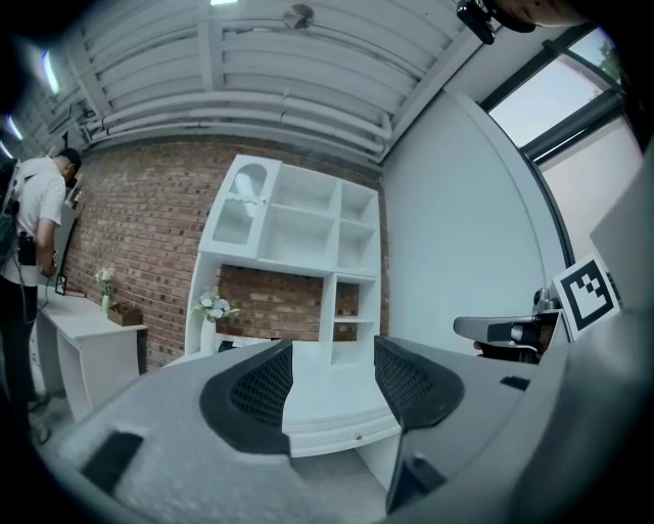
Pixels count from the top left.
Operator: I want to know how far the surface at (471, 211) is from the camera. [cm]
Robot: 65.3 cm
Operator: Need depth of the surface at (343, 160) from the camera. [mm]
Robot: 1430 mm
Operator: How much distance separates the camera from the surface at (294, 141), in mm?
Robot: 1288 mm
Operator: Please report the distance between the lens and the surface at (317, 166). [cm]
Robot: 130.0 cm
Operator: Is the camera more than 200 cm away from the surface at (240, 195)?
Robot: no
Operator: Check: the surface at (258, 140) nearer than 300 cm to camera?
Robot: yes
